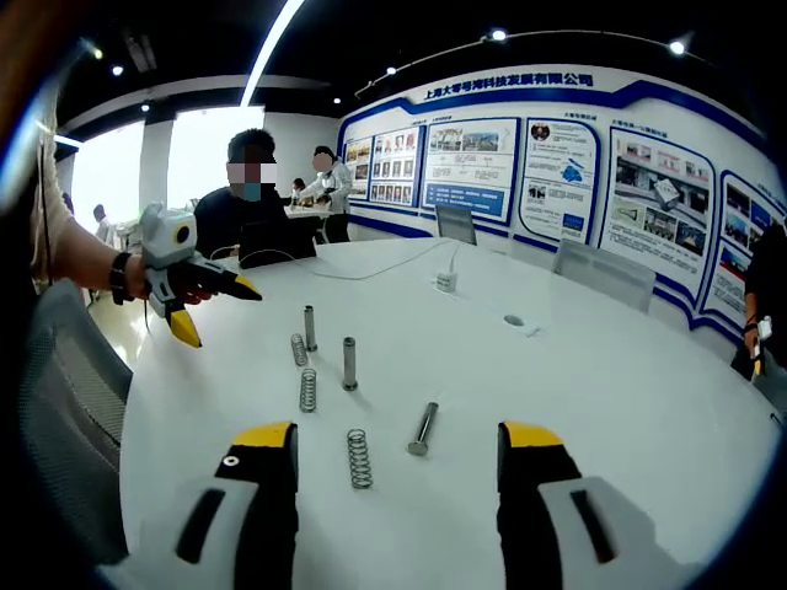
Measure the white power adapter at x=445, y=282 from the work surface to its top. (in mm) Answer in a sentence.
I'd say 41mm.
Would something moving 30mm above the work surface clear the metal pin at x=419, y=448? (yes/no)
yes
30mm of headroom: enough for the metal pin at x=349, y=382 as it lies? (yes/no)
no
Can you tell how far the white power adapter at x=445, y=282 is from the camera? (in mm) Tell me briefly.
Roughly 529mm.
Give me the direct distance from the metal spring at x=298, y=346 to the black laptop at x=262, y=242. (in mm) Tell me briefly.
About 436mm, straight-line.
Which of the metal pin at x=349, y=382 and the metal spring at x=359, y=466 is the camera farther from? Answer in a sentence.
The metal pin is further.
